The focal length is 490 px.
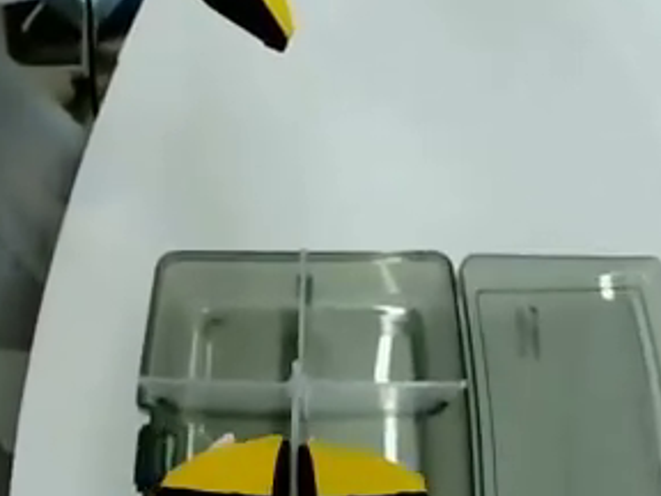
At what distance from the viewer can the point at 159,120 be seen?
28.5 centimetres

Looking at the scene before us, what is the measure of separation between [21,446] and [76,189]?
151 millimetres

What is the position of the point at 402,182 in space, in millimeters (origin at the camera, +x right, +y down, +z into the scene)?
(40, -36, 263)

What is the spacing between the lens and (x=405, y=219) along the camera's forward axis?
251mm

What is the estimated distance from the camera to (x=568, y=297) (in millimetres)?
199

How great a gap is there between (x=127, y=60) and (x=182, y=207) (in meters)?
0.15

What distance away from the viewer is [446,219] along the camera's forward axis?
25.1 centimetres

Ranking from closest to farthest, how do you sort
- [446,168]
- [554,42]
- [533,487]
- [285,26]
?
[285,26] → [533,487] → [446,168] → [554,42]

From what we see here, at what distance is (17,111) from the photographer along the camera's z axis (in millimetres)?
233

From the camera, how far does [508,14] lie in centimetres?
35.3

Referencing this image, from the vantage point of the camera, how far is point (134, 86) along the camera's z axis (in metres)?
0.30

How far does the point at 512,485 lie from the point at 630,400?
0.228 ft

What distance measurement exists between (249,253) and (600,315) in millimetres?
158

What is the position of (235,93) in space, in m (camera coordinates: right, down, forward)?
(-0.061, -0.100, 0.297)

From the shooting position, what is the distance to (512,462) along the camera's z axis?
16.3cm

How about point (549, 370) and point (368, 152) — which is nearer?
point (549, 370)

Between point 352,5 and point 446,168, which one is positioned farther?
point 352,5
